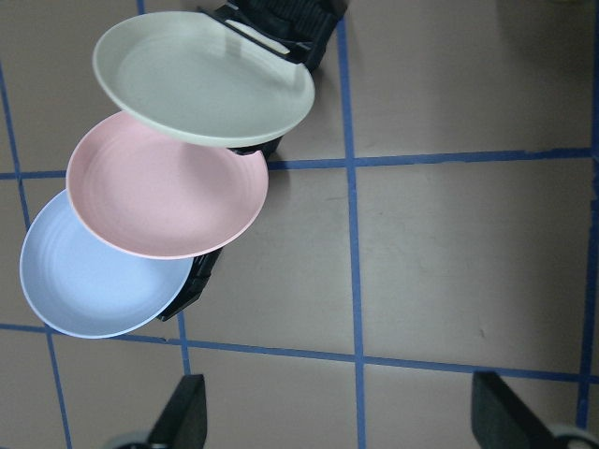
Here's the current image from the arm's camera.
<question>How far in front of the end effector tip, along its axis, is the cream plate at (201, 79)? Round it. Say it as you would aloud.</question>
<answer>Twenty-eight centimetres.</answer>
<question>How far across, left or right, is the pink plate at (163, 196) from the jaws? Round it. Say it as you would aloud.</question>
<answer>Left sixteen centimetres.</answer>
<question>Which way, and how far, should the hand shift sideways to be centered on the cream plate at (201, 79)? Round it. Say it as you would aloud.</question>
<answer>Left eleven centimetres.</answer>
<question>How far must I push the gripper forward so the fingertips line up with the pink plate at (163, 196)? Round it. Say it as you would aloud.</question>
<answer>Thirty-one centimetres.</answer>
